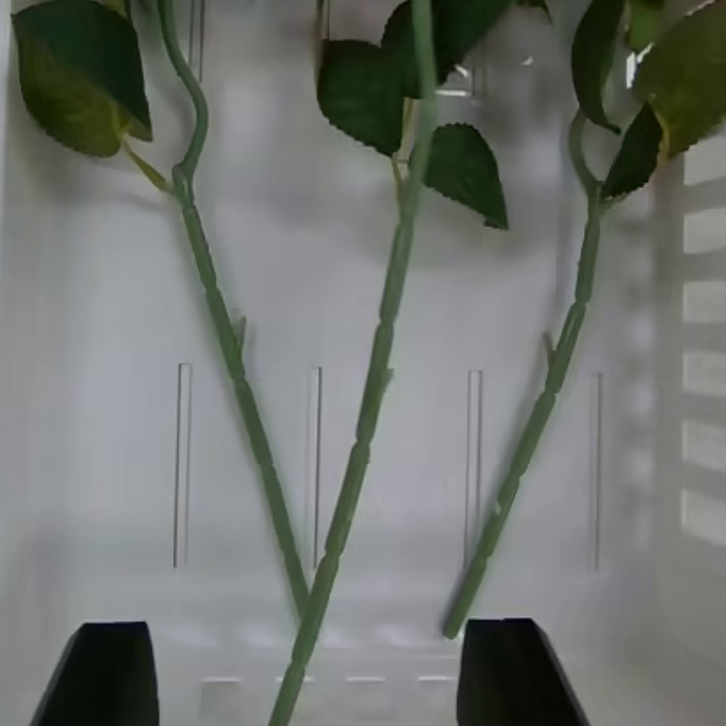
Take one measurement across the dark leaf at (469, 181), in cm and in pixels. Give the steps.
Real size ≈ 2.2 cm
Edge pixels: (457, 201), (490, 150)
Size in pixels = √((490 − 457)² + (201 − 150)²) = 61 px
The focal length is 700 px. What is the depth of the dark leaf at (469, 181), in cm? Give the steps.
Distance = focal length × real size ÷ size in pixels = 700 × 2.2 ÷ 61 = 25.2 cm
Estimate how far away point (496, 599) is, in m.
0.254
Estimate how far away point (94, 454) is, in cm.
24.7
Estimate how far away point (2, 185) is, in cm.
22.0
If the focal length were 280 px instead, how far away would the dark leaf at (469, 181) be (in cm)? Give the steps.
Distance = focal length × real size ÷ size in pixels = 280 × 2.2 ÷ 61 = 10.1 cm
